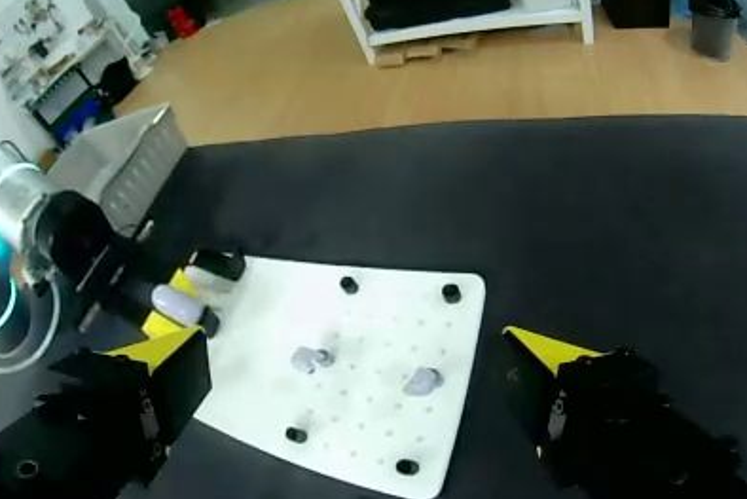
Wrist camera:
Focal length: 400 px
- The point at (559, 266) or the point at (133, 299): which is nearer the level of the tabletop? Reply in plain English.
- The point at (559, 266) is lower.
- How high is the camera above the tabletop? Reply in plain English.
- The camera is at 25.8 cm.
